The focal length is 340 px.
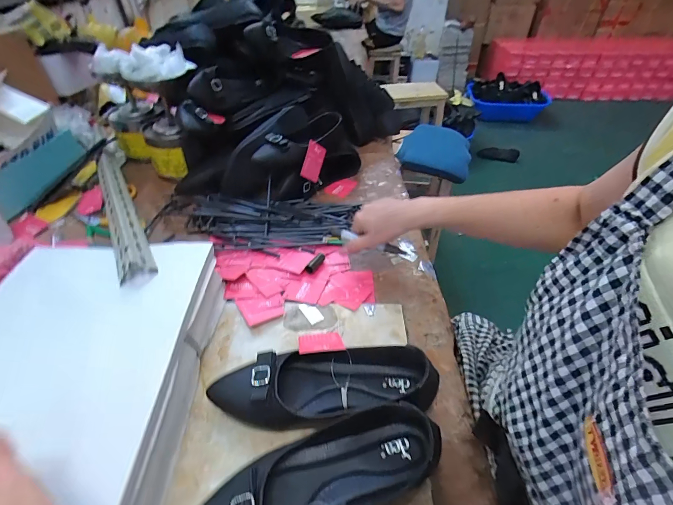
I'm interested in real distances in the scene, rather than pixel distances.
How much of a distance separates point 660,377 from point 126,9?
75.80 inches

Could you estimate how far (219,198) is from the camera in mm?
712

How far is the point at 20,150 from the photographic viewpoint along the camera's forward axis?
0.698 m

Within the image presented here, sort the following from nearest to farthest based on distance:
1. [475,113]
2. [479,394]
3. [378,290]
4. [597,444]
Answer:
[597,444]
[479,394]
[378,290]
[475,113]

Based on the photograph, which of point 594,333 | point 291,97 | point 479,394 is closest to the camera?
point 594,333

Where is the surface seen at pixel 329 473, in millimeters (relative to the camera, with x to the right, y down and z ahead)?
(-8, 219, 338)

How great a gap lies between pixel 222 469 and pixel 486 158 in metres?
2.777

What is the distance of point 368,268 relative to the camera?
584 millimetres

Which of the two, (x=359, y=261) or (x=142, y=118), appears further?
(x=142, y=118)

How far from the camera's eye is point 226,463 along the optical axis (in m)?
0.351

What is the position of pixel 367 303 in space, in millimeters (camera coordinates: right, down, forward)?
(46, 76, 510)

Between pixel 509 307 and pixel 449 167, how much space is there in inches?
23.71

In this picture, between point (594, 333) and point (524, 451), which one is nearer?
point (594, 333)

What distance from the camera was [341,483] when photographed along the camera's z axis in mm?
331

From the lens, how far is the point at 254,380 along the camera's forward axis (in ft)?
1.203

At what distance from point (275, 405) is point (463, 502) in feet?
0.670

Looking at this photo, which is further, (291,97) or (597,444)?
(291,97)

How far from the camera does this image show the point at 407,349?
38.5cm

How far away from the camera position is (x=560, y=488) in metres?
0.245

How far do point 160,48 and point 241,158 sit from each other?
0.883 ft

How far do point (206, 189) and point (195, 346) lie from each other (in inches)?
16.58

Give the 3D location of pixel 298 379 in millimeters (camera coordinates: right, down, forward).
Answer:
(-46, 152, 410)

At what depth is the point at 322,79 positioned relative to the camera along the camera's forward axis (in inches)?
36.22
